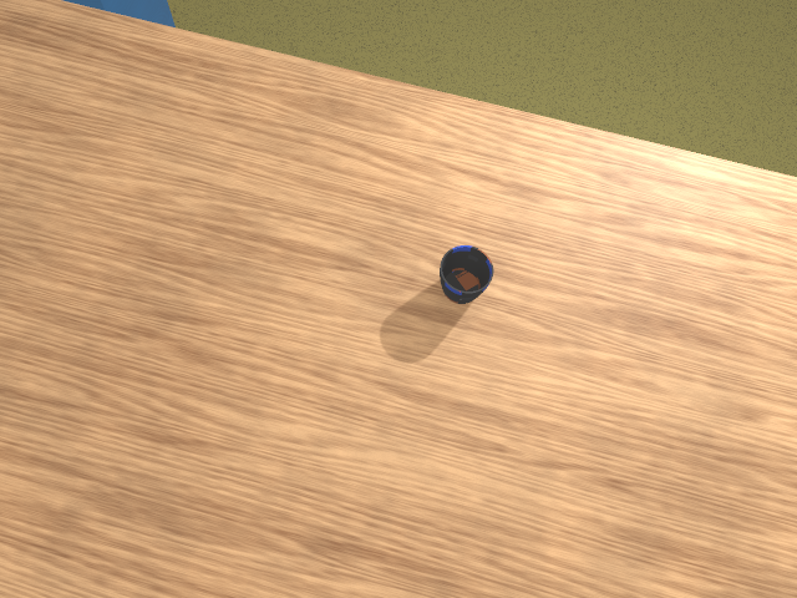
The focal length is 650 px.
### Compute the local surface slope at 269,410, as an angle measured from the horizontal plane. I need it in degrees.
roughly 0°

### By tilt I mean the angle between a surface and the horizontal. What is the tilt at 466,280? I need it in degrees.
roughly 1°

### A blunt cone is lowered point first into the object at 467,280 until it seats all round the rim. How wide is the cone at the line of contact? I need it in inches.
roughly 1.7 inches

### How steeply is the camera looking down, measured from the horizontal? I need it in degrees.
roughly 65°

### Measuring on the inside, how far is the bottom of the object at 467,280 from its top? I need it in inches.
roughly 1.3 inches

